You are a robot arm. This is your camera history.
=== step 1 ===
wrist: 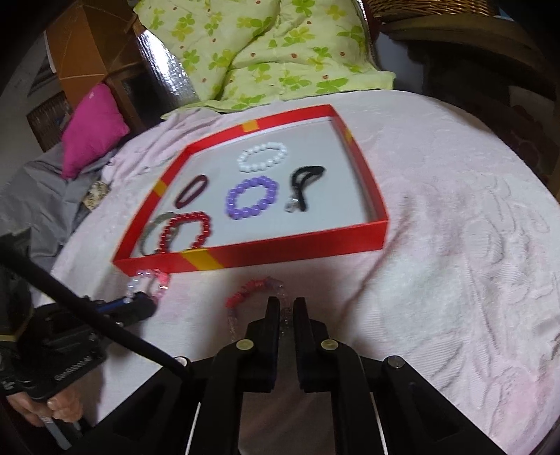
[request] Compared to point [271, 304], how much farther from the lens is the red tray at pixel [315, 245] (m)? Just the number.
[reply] 0.031
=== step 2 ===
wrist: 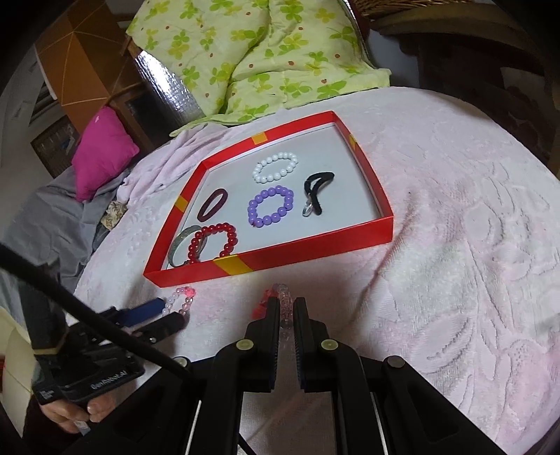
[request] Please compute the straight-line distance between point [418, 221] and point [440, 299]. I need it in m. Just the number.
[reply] 0.075
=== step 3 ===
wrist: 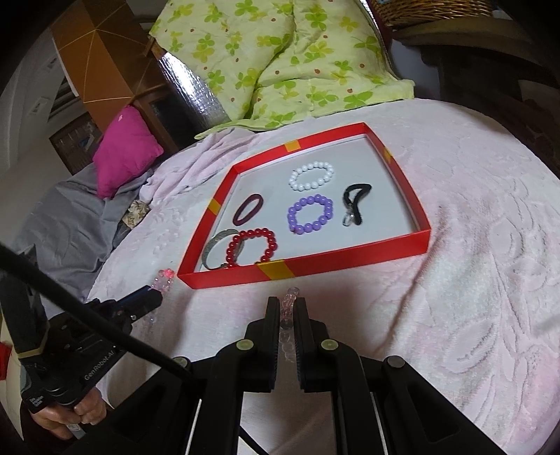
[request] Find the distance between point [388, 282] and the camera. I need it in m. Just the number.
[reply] 0.159
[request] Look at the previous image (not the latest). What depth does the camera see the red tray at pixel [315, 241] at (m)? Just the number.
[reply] 0.160
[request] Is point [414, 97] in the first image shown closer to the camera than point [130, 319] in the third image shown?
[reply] nope
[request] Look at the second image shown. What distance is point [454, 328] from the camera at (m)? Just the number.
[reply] 0.101
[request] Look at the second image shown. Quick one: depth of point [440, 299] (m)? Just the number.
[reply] 0.117
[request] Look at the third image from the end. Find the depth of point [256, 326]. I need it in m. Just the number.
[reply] 0.092
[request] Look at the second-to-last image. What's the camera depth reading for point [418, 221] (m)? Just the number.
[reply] 0.162
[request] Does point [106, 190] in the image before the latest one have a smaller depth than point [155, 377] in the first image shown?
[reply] nope
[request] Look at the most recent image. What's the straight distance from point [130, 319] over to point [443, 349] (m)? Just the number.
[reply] 0.248
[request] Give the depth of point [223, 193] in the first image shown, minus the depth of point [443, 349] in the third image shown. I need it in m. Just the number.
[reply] 0.129
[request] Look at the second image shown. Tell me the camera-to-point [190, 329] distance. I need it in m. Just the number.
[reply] 0.183
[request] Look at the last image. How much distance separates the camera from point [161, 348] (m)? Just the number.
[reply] 0.212
